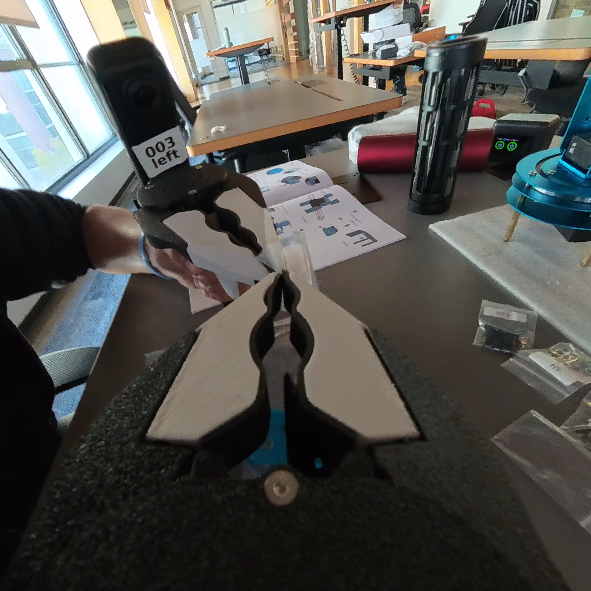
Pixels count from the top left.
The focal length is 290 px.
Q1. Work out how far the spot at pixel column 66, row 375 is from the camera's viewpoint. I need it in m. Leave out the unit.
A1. 0.450

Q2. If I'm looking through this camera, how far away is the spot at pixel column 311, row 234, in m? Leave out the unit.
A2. 0.425

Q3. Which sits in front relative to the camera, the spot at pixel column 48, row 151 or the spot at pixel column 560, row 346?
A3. spot at pixel column 560, row 346

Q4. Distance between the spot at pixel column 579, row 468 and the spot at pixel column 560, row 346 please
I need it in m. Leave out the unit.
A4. 0.094

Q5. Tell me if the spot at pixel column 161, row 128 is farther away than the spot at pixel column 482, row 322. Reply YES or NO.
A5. NO

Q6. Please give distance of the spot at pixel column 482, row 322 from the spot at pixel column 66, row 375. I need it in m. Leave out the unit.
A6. 0.581

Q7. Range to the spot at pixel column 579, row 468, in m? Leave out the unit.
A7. 0.173

